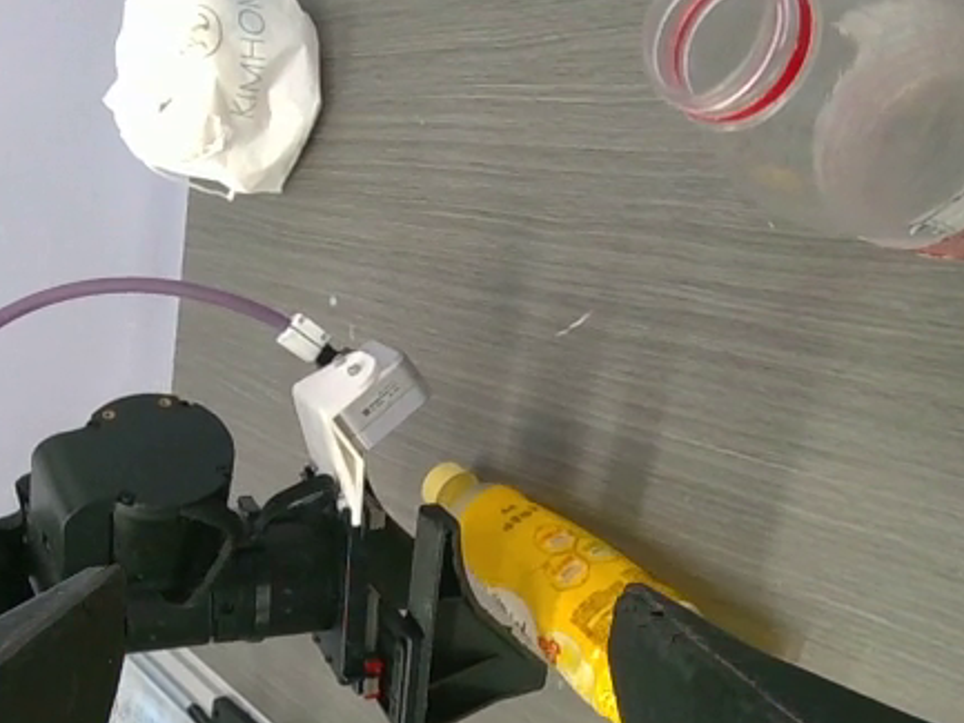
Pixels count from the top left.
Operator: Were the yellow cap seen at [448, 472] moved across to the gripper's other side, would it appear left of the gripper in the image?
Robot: yes
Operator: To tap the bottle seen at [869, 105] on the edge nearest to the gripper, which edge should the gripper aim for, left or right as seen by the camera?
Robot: left
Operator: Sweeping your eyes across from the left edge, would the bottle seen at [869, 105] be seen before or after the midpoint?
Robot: after
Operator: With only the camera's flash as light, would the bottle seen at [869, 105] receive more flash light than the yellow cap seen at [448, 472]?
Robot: yes
